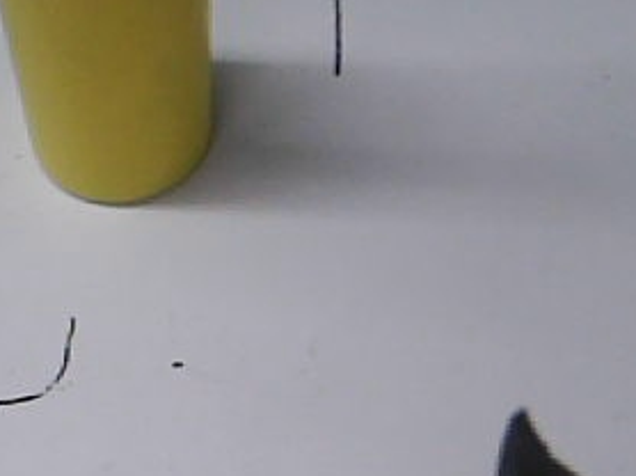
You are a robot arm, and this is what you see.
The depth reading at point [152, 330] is 350 millimetres.
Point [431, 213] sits 381 millimetres from the camera.
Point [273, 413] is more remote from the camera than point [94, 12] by 46 millimetres.
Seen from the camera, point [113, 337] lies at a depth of 347 millimetres.
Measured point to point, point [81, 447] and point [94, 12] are 127 millimetres apart.
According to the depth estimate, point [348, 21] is 424 millimetres from the camera.
